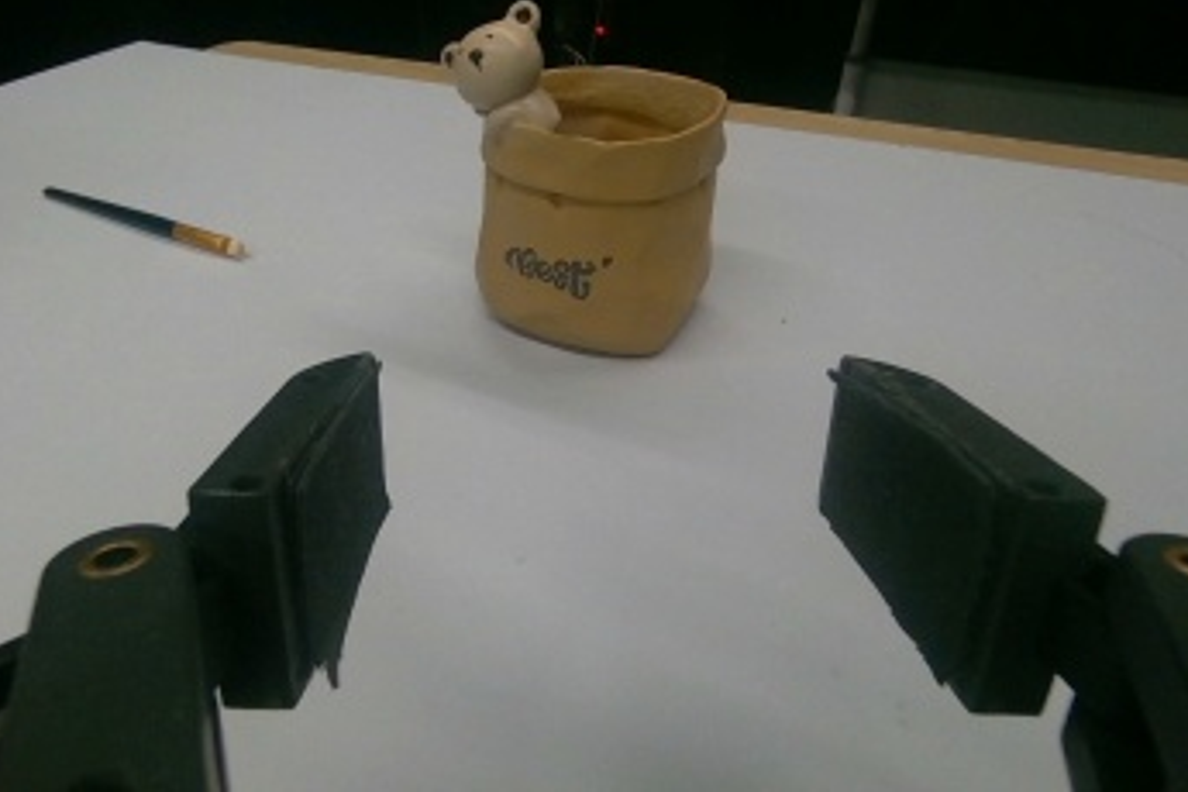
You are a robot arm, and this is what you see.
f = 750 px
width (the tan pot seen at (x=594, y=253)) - 7 centimeters.
